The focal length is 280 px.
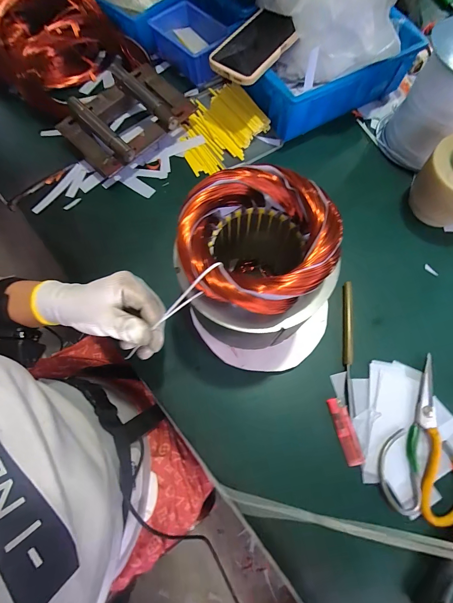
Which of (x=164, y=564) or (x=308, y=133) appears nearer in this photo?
(x=308, y=133)

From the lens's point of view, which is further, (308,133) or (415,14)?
(415,14)

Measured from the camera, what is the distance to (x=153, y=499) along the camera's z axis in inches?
17.99

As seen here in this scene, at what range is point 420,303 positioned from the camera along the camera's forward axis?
41.4cm

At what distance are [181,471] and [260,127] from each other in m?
0.612

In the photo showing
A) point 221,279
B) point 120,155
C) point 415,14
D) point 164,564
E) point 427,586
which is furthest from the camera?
point 164,564

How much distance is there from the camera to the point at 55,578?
17.9 cm

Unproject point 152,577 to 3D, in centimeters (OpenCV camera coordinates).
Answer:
(-25.6, 95.3, 97.8)

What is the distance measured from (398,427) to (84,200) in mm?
569

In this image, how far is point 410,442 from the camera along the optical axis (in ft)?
1.146

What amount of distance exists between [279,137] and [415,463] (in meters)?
0.526

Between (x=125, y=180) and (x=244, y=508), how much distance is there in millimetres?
509

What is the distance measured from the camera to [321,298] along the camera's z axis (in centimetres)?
26.0

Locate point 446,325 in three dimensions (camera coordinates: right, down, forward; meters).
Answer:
(0.310, 0.033, 0.399)

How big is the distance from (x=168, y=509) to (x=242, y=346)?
33.0cm

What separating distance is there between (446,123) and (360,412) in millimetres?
452

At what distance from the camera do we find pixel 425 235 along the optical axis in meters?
0.448

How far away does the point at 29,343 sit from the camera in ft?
1.089

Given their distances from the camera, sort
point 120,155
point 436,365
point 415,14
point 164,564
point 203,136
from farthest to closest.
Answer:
point 164,564
point 415,14
point 203,136
point 120,155
point 436,365

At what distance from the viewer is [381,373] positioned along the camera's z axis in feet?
1.234

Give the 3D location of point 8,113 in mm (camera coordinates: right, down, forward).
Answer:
(-450, -390, 585)

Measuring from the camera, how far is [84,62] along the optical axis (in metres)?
0.569
